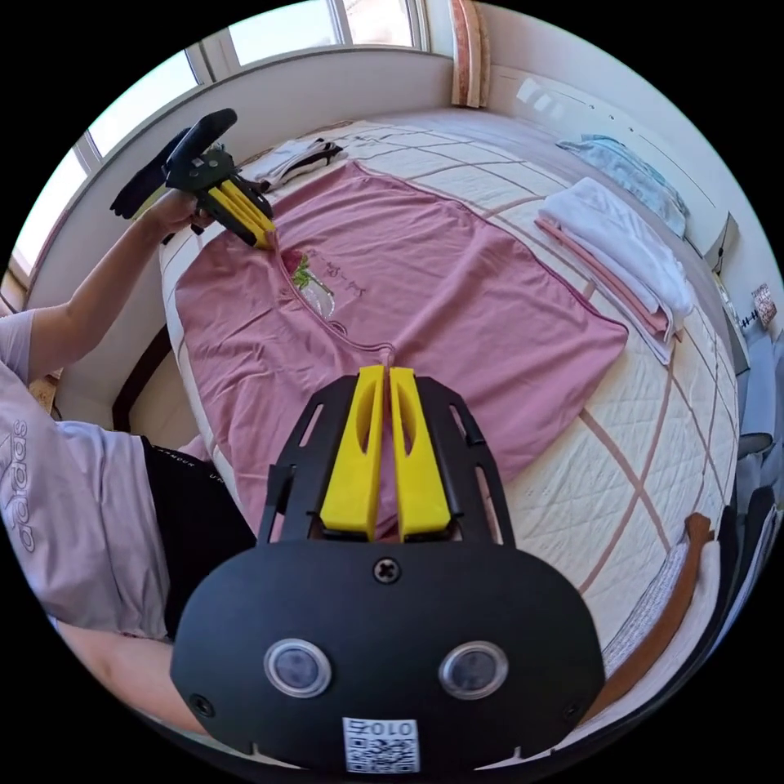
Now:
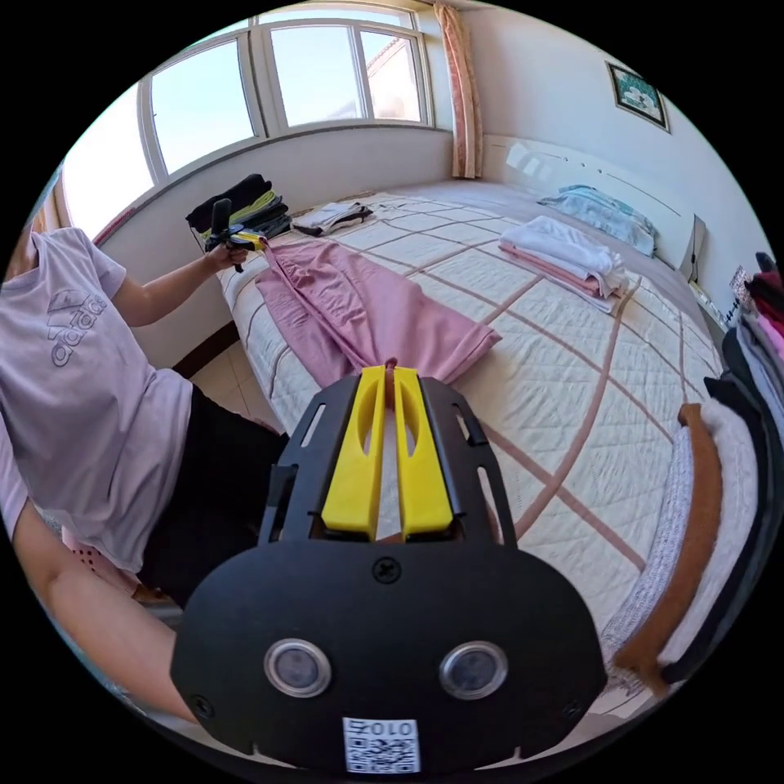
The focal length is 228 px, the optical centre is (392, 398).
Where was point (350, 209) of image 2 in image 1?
[310, 148]
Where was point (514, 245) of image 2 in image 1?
[561, 225]
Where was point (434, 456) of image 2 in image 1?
moved
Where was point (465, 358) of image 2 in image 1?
hidden
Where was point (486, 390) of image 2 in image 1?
hidden
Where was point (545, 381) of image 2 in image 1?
[572, 525]
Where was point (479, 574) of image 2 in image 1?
on the gripper
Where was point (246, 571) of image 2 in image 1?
on the gripper
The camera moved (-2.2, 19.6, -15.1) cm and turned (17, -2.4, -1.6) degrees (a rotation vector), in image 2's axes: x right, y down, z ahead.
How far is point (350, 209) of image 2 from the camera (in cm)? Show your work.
Same point in image 1: (310, 148)
Lens distortion: too large to triangulate
Depth by eye ≈ 69.2 cm
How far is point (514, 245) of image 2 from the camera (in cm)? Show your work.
Same point in image 1: (561, 225)
Lens distortion: too large to triangulate
Depth by eye ≈ 44.0 cm
